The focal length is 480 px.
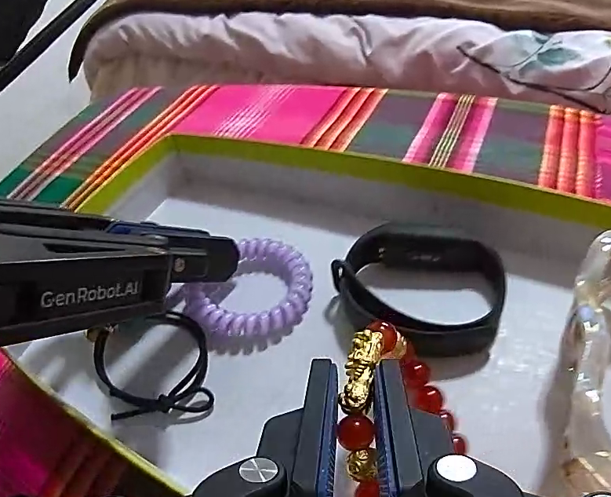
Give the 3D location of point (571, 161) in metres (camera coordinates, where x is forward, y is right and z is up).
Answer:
(0.235, 0.146, 0.049)

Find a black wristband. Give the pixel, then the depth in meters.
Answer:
(420, 289), 0.190 meters

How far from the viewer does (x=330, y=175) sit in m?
0.224

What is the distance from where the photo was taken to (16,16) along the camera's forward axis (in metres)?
0.088

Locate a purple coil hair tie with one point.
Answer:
(268, 291)

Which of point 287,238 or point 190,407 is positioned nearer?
point 190,407

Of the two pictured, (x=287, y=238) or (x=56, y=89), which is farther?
(x=56, y=89)

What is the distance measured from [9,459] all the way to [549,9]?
0.715 metres

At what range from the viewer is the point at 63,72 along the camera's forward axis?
1.330 meters

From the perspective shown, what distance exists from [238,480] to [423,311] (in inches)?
4.87

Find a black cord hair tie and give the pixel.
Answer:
(153,363)

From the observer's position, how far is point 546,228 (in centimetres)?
17.8

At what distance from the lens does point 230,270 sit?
0.203 m

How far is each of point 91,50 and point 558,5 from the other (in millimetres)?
769

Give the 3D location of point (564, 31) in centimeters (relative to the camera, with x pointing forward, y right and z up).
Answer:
(50.2, 32.0, 27.7)

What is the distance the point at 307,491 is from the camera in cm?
7.2

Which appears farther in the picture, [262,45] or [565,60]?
[262,45]

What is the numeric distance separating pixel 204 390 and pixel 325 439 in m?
0.094

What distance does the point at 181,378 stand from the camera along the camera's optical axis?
180 mm

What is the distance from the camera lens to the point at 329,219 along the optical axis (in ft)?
0.751
